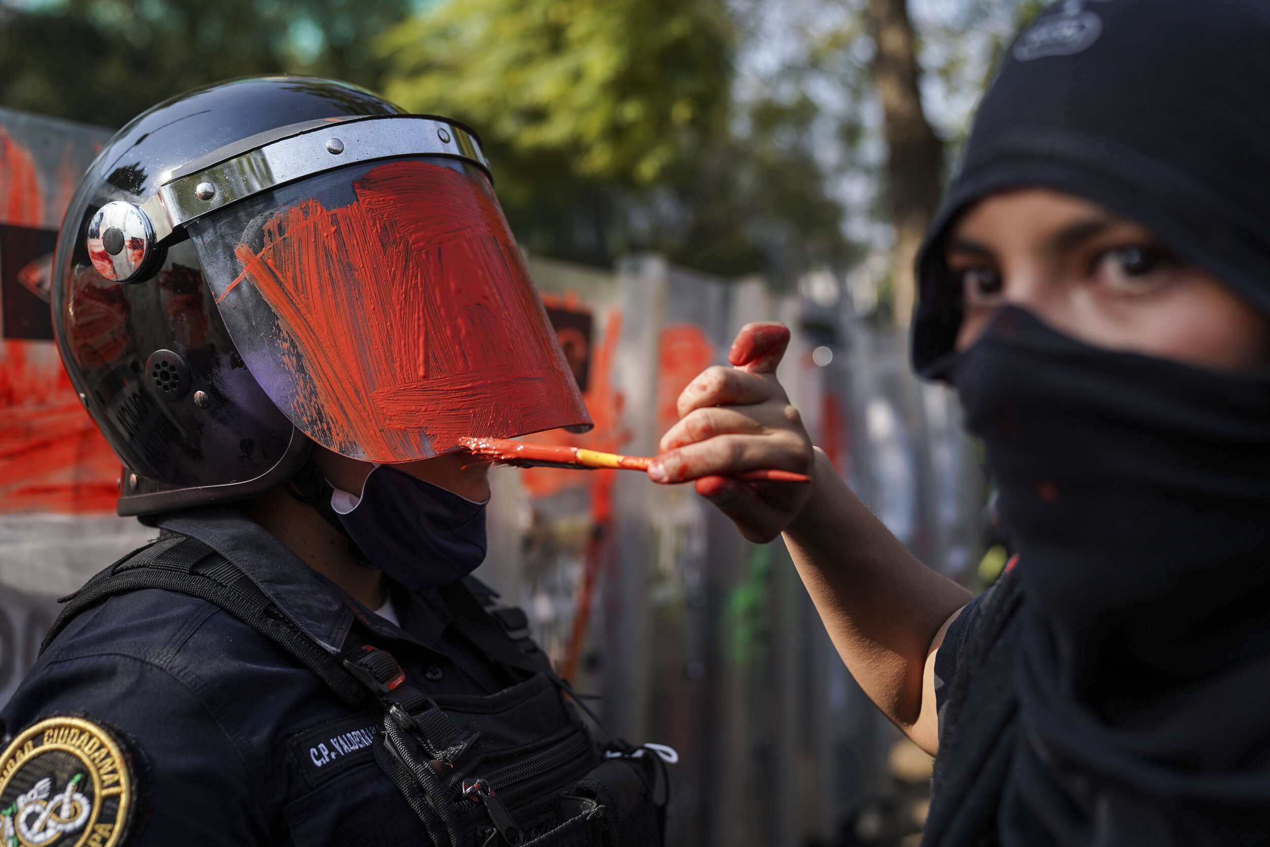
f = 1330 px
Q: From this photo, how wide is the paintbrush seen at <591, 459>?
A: 1.2 centimeters
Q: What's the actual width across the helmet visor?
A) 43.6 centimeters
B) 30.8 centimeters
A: B)
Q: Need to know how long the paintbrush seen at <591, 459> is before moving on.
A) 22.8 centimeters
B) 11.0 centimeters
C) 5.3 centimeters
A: A)
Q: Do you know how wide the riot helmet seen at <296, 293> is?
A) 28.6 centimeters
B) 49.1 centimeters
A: A)
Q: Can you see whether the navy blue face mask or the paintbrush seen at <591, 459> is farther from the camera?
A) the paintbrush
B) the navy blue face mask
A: B)
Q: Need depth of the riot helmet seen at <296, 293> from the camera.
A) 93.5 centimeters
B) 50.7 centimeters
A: A)
